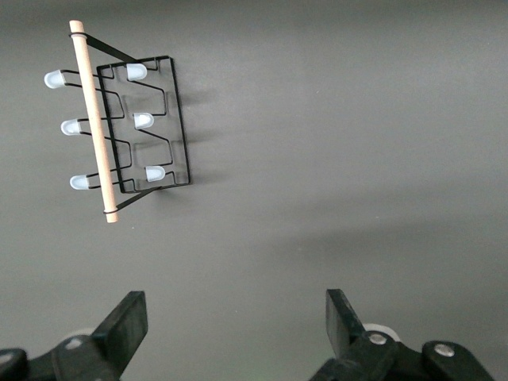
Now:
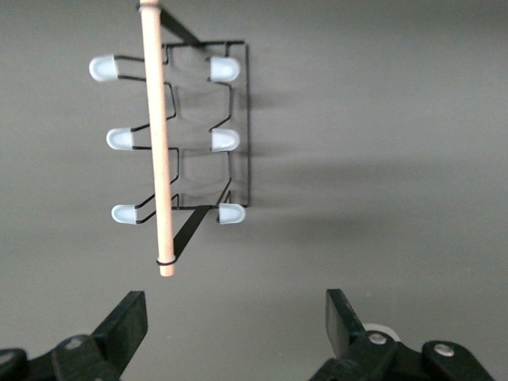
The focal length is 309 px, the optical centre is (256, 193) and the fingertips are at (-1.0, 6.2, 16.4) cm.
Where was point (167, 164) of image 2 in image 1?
[102, 140]
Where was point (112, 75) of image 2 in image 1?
[60, 83]
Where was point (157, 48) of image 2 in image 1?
[86, 61]
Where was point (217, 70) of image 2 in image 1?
[130, 72]
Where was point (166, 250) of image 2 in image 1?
[109, 202]
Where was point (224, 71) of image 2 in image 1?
[135, 72]
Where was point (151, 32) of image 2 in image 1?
[80, 50]
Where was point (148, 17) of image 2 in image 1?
[77, 41]
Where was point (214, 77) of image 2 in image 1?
[129, 77]
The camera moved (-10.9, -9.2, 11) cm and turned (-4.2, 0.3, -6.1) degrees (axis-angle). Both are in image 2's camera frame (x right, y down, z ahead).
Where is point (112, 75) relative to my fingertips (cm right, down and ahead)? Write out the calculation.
Same point in image 1: (60, 83)
Lens distortion: small
Corrected for the turn = (60, 83) rotated by (4.2, -0.3, 6.1) degrees = (66, 35)
Parallax in x = 66 - 112 = -46 px
Pixels from centre = 66 - 256 = -190 px
Depth = (focal length * move right - pixels from centre * move ahead) / parallax = (309 * (-10.9) - (-190) * 11) / (-46) = (-3368.1 - (-2090)) / (-46) = -1278.1 / (-46) = 27.8 cm
Right of the camera: about -13.1 cm
Down from the camera: about -10.8 cm
Offset = (right, down, depth) - fingertips = (-13.1, -10.8, 27.8) - (-1.0, 6.2, 16.4) = (-12.1, -17.0, 11.4) cm
Between the fingers? no
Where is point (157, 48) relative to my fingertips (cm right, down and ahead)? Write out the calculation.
Same point in image 1: (86, 61)
Lens distortion: small
Corrected for the turn = (86, 61) rotated by (4.2, -0.3, 6.1) degrees = (94, 14)
Parallax in x = 94 - 157 = -63 px
Pixels from centre = 94 - 256 = -162 px
Depth = (focal length * move right - pixels from centre * move ahead) / parallax = (309 * (-10.9) - (-162) * 11) / (-63) = (-3368.1 - (-1782)) / (-63) = -1586.1 / (-63) = 25.2 cm
Right of the camera: about -8.2 cm
Down from the camera: about -12.0 cm
Offset = (right, down, depth) - fingertips = (-8.2, -12.0, 25.2) - (-1.0, 6.2, 16.4) = (-7.2, -18.2, 8.8) cm
Between the fingers? no
